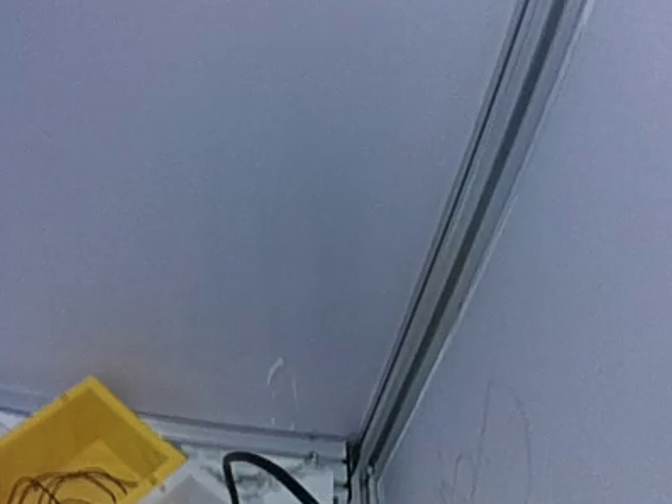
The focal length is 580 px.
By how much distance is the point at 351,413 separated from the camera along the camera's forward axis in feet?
1.850

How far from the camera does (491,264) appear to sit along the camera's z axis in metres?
0.403

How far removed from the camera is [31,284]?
0.453 meters

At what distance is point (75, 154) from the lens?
1.270ft

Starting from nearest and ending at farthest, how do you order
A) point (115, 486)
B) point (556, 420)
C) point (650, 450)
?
point (650, 450), point (556, 420), point (115, 486)

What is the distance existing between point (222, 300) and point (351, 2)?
25.5 centimetres

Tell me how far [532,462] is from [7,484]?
411mm

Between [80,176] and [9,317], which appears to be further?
[9,317]

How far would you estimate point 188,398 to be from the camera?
0.540 meters

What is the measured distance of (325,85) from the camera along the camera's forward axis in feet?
1.207

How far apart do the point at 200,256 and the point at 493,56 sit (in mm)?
259

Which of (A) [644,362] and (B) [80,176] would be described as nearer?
(A) [644,362]

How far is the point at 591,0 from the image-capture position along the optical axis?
29.8 cm

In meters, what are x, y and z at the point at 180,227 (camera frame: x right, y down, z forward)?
(-0.117, -0.019, 0.427)

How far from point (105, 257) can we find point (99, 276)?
20 mm

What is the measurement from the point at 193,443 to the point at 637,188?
465 millimetres

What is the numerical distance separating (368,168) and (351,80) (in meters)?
0.066

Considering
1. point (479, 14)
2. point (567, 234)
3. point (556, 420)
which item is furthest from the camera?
point (479, 14)

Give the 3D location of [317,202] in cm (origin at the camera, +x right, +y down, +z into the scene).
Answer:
(-1.3, -3.6, 41.9)

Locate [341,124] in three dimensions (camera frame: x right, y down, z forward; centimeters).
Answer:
(0.3, -8.5, 38.4)

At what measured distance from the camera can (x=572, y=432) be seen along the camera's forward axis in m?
0.267

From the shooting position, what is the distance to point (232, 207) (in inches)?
16.51
